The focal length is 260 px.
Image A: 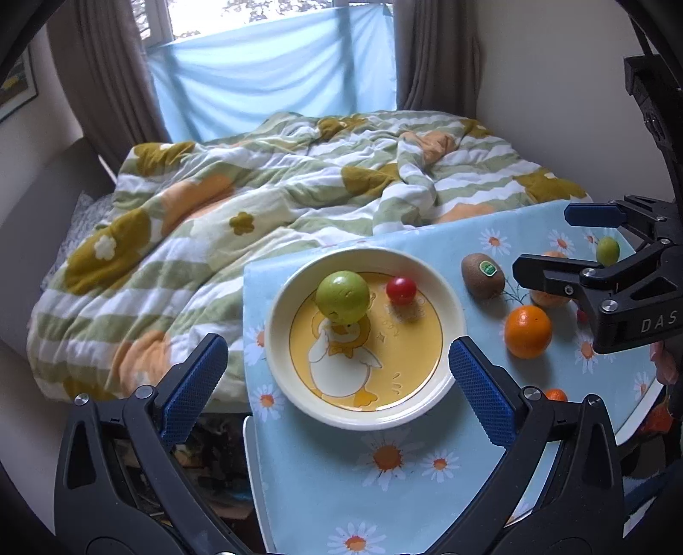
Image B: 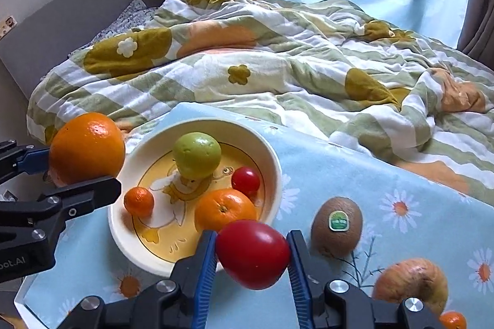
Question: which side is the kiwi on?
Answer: right

